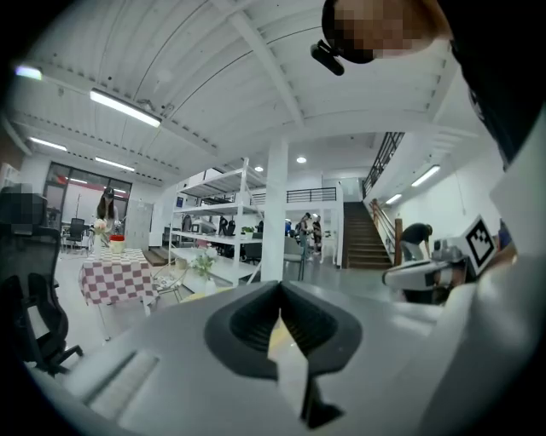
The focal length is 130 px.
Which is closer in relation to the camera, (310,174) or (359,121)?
(359,121)

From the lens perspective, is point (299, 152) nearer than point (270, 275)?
No

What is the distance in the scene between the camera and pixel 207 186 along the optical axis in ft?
6.596

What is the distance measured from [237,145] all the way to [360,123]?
7.220 ft

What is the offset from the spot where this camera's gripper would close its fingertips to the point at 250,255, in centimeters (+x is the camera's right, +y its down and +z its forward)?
(-43.8, 56.0, 192.9)

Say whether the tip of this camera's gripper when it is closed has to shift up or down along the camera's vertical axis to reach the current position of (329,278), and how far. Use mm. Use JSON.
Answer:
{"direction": "down", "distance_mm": 1130}

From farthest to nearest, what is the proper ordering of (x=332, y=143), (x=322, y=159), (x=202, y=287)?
(x=322, y=159)
(x=332, y=143)
(x=202, y=287)

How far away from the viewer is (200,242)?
12.592 ft

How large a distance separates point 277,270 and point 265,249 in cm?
32.7

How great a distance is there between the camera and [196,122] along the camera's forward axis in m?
1.689

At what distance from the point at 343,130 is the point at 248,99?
1.409 meters

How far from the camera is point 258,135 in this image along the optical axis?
2.088 meters

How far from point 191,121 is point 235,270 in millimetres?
2463

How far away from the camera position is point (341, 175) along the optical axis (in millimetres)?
6735

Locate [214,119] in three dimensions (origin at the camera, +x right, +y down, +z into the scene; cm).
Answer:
(-102.3, -162.4, 169.5)

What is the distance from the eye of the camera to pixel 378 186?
3.769m

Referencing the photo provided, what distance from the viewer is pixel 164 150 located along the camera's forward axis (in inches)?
90.09

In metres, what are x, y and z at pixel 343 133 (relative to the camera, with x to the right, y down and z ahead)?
(0.965, -1.229, 1.545)

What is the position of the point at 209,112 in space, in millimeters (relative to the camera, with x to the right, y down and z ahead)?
(-1050, -1647, 1543)

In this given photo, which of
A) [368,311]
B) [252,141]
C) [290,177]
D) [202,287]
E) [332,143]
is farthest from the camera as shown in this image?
[290,177]

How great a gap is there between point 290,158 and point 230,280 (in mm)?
6888

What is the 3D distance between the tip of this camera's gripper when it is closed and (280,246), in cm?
165.5

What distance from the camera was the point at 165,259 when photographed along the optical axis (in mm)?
2841

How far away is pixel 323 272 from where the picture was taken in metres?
2.689

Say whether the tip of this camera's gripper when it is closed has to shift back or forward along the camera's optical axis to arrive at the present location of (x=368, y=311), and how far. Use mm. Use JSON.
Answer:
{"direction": "back", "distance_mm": 59}

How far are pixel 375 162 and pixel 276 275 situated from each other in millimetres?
5323

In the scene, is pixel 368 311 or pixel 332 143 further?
pixel 332 143
